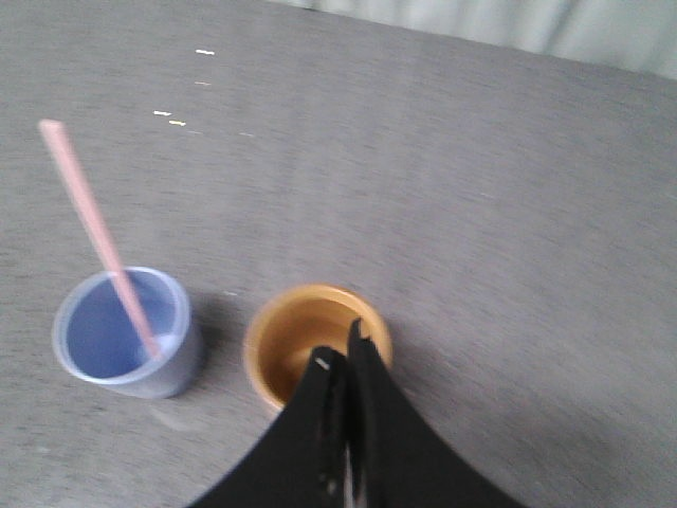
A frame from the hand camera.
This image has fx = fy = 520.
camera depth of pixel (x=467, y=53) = 23.7 in
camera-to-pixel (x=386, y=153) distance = 20.9 in
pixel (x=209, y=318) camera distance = 17.5 in
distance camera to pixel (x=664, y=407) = 16.5 in
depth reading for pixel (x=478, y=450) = 15.8 in
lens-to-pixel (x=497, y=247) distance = 19.1 in
